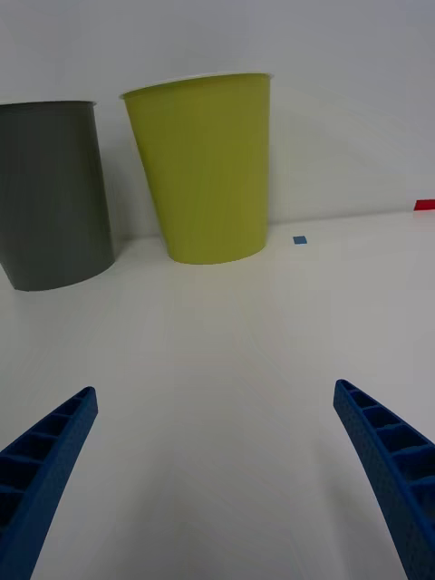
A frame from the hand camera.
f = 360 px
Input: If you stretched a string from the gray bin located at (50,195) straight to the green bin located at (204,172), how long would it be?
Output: approx. 19.6 cm
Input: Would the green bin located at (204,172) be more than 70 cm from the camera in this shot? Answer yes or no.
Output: no
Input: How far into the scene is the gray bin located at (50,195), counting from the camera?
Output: approx. 44.4 cm
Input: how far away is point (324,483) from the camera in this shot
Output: approx. 18.7 cm
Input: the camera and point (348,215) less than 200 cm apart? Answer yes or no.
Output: yes
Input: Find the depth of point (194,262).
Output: approx. 51.0 cm
